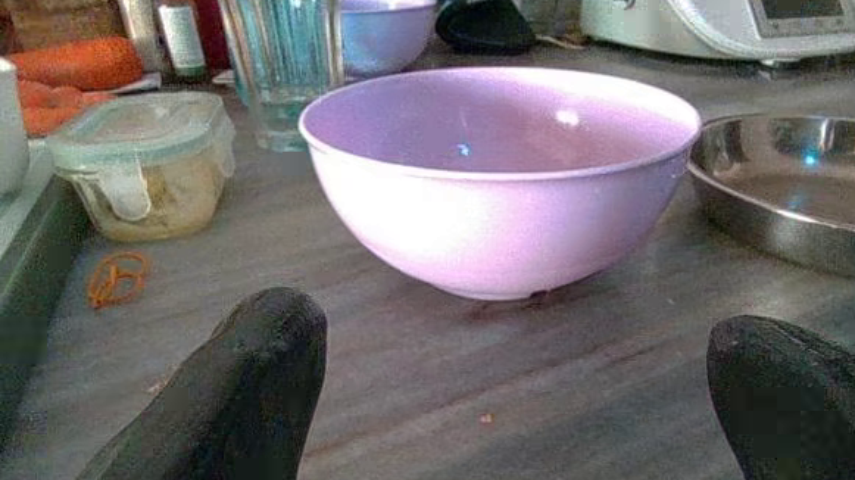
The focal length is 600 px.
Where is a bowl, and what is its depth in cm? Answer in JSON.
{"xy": [502, 183], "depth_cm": 16.3}
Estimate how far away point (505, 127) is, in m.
0.28
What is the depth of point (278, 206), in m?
0.30
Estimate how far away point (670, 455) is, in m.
0.16
